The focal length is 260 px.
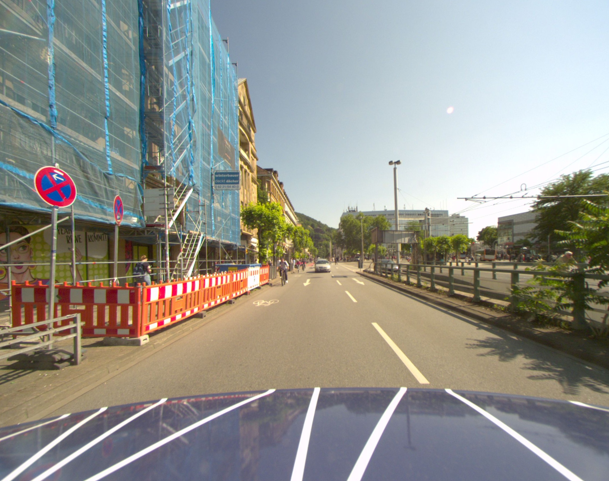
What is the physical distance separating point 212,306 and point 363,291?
6786 millimetres

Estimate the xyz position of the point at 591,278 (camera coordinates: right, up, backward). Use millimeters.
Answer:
(4872, -639, -4040)

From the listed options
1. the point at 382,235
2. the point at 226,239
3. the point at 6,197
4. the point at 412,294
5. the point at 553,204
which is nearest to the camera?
the point at 6,197

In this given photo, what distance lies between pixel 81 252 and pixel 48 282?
1426 millimetres

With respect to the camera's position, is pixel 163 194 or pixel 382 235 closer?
pixel 163 194

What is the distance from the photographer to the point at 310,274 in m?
26.5

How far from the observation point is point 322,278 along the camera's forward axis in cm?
1927

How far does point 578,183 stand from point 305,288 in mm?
54606

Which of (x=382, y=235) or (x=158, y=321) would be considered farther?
(x=382, y=235)

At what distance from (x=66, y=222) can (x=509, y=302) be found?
10974mm

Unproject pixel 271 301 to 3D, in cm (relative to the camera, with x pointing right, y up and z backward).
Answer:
(-135, -254, -1043)

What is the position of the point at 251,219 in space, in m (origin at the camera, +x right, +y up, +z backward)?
(-4.16, 1.64, -20.94)

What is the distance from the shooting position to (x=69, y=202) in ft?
14.5

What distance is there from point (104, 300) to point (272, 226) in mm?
19357

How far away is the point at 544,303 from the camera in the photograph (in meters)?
5.19

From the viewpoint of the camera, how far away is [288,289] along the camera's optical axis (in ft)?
47.3

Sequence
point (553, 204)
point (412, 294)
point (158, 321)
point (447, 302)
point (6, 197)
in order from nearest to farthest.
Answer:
1. point (6, 197)
2. point (158, 321)
3. point (447, 302)
4. point (412, 294)
5. point (553, 204)

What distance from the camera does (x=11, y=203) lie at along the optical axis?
17.8 ft

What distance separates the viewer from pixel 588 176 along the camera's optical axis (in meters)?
41.3

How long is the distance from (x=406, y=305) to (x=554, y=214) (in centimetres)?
5300

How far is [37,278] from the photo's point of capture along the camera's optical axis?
782 centimetres

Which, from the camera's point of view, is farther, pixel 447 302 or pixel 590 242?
pixel 447 302

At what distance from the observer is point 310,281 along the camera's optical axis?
18347 millimetres
